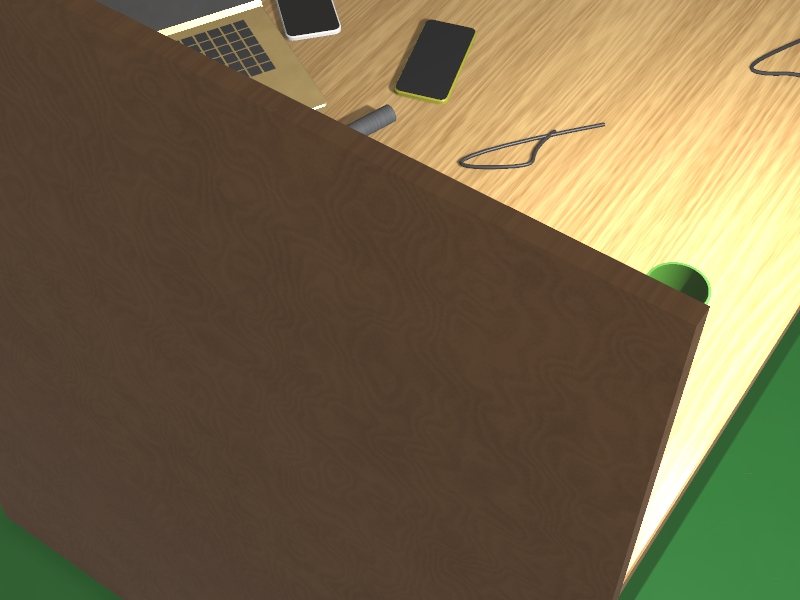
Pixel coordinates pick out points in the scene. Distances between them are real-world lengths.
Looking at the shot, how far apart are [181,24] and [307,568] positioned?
75.2 cm

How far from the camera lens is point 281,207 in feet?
3.414

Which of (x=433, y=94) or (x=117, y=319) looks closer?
(x=117, y=319)

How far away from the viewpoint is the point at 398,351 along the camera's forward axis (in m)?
1.085

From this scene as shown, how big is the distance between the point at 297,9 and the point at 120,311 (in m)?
0.605

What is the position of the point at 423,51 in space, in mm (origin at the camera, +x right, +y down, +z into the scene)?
(32, -337, 1736)

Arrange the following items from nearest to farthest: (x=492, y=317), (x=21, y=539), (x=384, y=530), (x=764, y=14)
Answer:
1. (x=492, y=317)
2. (x=384, y=530)
3. (x=764, y=14)
4. (x=21, y=539)

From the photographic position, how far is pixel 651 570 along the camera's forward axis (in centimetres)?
227.2

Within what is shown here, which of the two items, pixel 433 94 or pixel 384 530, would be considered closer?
pixel 384 530

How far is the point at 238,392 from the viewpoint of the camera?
1.341m

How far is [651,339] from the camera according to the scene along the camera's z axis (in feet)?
2.857

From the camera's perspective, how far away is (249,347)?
125.2 centimetres

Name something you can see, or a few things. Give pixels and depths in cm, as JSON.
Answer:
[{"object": "phone", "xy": [435, 62], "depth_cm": 172.2}]

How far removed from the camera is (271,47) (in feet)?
5.690

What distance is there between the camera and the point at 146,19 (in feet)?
5.676

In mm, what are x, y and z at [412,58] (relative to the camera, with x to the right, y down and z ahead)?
(17, -326, 1727)

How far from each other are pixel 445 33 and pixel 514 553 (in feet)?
2.681

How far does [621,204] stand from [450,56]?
1.090 feet
